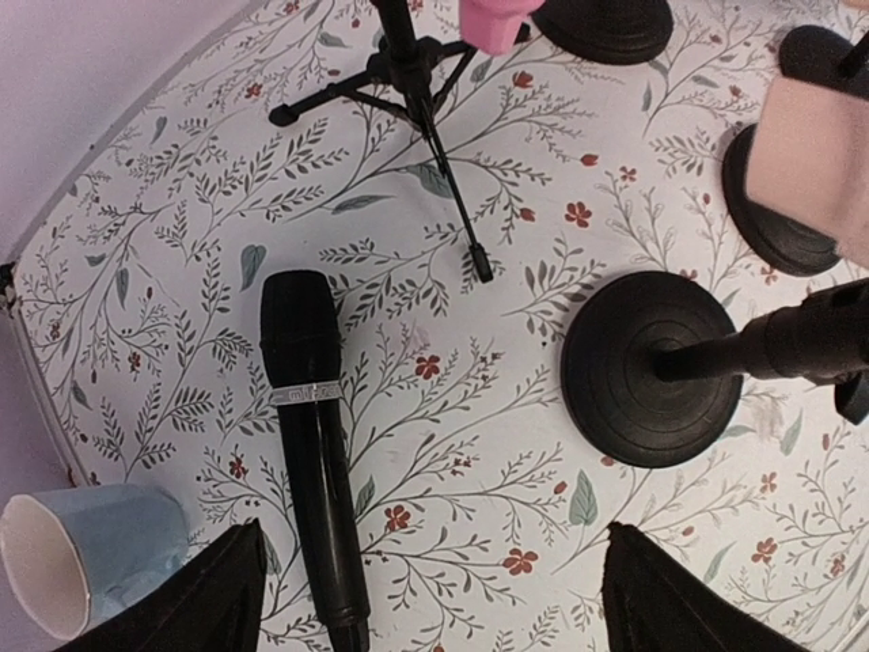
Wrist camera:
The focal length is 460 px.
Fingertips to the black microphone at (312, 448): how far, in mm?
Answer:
It measures 150 mm.
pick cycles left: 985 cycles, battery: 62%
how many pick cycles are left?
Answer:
There are 985 cycles left.
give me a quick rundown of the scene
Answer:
A black microphone lies on a white surface printed with leaves and small red flowers, with a light blue cup on its side at the lower left. Several black stands are around the top and right, with pink and peach objects near the edges of the view. Two dark gripper fingers show at the bottom.
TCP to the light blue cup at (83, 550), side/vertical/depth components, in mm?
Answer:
Travel 168 mm left, 83 mm down and 35 mm forward.
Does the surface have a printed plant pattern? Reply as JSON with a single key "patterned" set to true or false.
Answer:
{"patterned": true}
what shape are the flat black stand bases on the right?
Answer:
round, like discs
